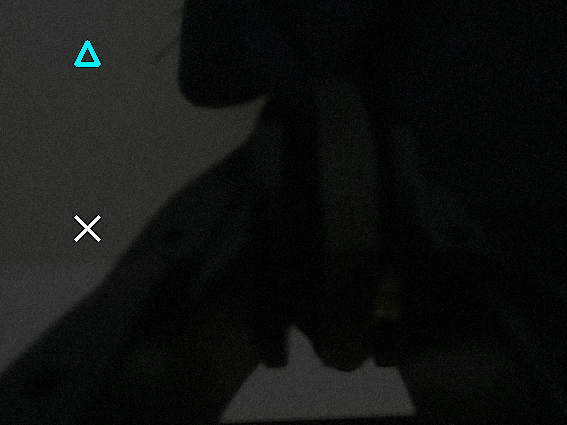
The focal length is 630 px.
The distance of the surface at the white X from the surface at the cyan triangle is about 5.9 centimetres.
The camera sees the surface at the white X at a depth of 22.3 centimetres.
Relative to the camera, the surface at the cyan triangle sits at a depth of 20.6 centimetres.
